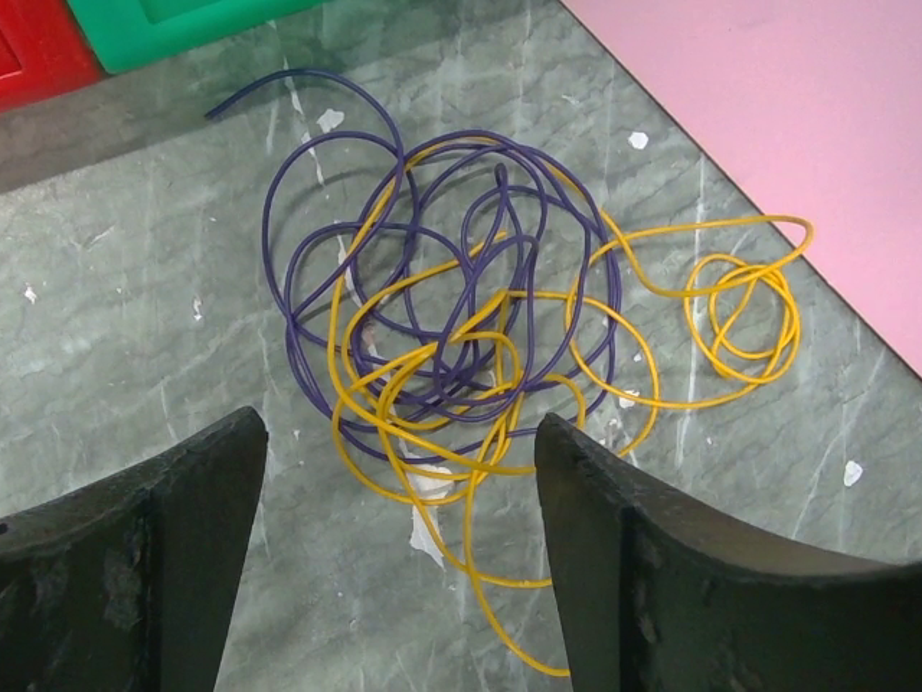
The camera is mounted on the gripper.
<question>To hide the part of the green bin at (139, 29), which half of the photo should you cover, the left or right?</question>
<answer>Left.</answer>
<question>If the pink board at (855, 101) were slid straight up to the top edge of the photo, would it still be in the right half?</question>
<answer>Yes.</answer>
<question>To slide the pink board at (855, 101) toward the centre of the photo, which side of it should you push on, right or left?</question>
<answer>Right.</answer>
